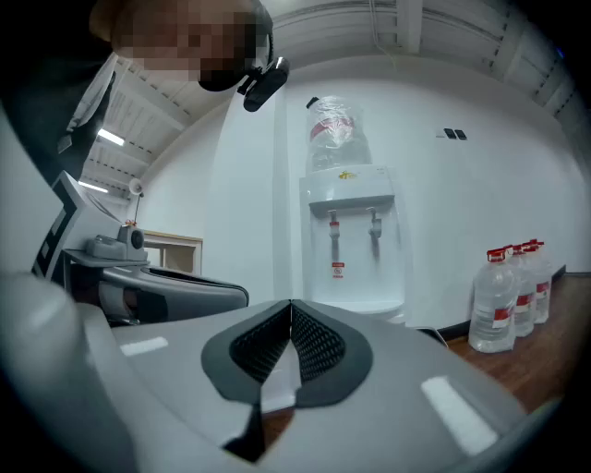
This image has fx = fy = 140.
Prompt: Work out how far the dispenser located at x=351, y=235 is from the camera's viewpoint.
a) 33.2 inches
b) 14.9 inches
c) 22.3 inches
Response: b

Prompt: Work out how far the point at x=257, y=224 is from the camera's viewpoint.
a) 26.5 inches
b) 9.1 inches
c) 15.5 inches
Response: a

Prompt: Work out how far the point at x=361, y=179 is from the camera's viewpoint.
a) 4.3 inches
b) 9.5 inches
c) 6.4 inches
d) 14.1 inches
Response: d

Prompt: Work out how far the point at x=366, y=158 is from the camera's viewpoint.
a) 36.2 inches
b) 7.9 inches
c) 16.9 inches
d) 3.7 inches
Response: c

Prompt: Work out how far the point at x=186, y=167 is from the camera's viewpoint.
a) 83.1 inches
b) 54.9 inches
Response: b

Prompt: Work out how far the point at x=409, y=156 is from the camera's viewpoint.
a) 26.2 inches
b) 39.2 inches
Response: a

